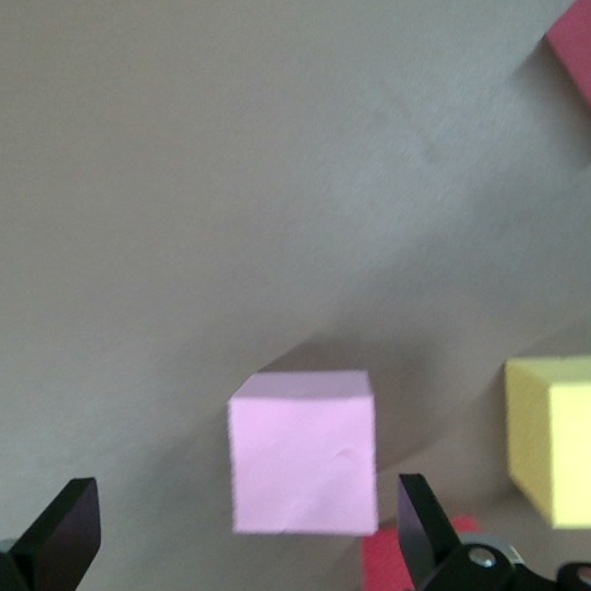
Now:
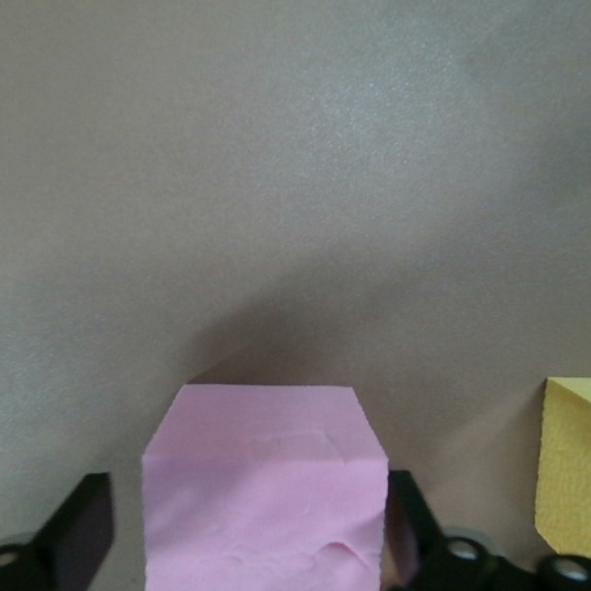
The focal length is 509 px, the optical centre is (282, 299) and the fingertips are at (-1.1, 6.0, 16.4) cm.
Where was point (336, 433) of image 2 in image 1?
[346, 388]
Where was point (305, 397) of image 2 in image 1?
[333, 376]
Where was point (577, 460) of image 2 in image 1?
[521, 412]
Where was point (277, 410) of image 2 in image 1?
[312, 381]
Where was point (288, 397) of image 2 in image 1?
[322, 376]
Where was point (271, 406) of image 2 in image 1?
[310, 380]
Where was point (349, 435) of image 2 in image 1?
[353, 389]
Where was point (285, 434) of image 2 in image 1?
[314, 390]
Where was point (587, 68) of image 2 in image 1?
[509, 148]
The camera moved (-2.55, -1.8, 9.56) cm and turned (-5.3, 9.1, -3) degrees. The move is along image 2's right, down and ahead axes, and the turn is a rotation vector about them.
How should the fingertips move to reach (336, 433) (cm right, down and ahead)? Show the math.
Same point in image 1: (346, 388)
Lens distortion: small
With the camera's turn undone = (346, 388) rotated by (5.3, -9.1, 3) degrees = (261, 341)
Shift in y = 341 - 433 = -92 px
Pixels from centre = 341 - 299 = 42 px
Depth = (focal length · move down - pixels from centre · move ahead) / shift = (509 · (-1.8) - 42 · 9.56) / (-92) = (-916.2 - 401.52) / (-92) = -1317.72 / (-92) = 14.3 cm
Right of the camera = (x - centre x) · depth / focal length = (336 - 282) · 14.3 / 509 = 1.5 cm
Down from the camera = (y - centre y) · depth / focal length = (433 - 299) · 14.3 / 509 = 3.8 cm
Offset = (right, down, depth) - fingertips = (1.5, 3.8, 14.3) - (-1.1, 6.0, 16.4) = (2.6, -2.2, -2.1) cm
Between the fingers? no
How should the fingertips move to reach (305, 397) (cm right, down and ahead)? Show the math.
Same point in image 1: (333, 376)
Lens distortion: small
With the camera's turn undone = (333, 376) rotated by (5.3, -9.1, 3) degrees = (249, 329)
Shift in y = 329 - 397 = -68 px
Pixels from centre = 329 - 299 = 30 px
Depth = (focal length · move down - pixels from centre · move ahead) / shift = (509 · (-1.8) - 30 · 9.56) / (-68) = (-916.2 - 286.8) / (-68) = -1203 / (-68) = 17.7 cm
Right of the camera = (x - centre x) · depth / focal length = (305 - 282) · 17.7 / 509 = 0.8 cm
Down from the camera = (y - centre y) · depth / focal length = (397 - 299) · 17.7 / 509 = 3.4 cm
Offset = (right, down, depth) - fingertips = (0.8, 3.4, 17.7) - (-1.1, 6.0, 16.4) = (1.9, -2.6, 1.3) cm
Between the fingers? no
